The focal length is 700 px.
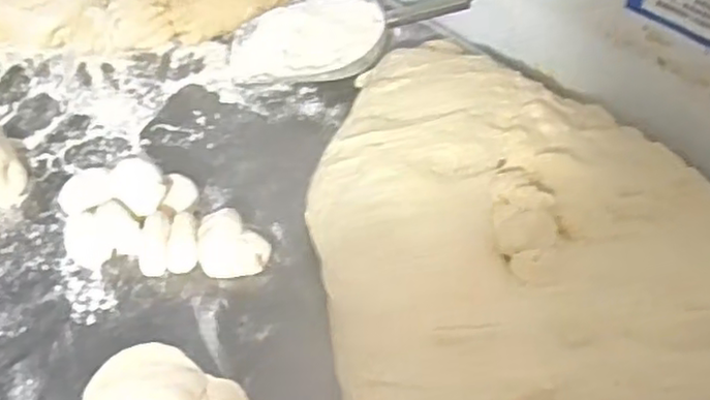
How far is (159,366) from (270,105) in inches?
14.40

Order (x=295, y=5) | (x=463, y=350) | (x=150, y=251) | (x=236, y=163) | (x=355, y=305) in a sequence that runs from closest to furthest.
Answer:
(x=463, y=350) → (x=355, y=305) → (x=150, y=251) → (x=236, y=163) → (x=295, y=5)

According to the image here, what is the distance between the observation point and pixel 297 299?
0.72 meters

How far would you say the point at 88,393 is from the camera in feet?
2.17

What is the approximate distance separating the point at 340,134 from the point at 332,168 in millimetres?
47

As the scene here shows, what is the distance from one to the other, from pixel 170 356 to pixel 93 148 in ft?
1.02

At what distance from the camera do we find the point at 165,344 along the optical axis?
27.17 inches

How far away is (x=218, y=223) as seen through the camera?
74.4 centimetres

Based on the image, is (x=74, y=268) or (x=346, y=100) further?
(x=346, y=100)

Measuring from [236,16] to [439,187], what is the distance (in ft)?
1.47

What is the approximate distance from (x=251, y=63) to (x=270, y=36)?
4.3cm

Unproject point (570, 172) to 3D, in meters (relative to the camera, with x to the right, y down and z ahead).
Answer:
(0.208, -0.027, 0.682)

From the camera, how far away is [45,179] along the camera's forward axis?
2.690 feet

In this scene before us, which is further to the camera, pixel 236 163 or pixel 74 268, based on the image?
pixel 236 163

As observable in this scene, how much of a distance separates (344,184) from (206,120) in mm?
243

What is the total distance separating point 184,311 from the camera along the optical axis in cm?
71.3

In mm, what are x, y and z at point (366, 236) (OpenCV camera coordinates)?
(11, 35, 680)

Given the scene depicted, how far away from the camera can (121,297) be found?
724 millimetres

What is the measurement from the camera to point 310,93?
893 millimetres

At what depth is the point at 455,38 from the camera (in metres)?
0.94

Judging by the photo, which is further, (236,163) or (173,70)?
(173,70)

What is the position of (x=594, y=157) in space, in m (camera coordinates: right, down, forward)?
(0.236, -0.042, 0.697)

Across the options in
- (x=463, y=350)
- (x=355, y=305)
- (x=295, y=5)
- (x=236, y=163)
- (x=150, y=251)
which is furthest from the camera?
(x=295, y=5)
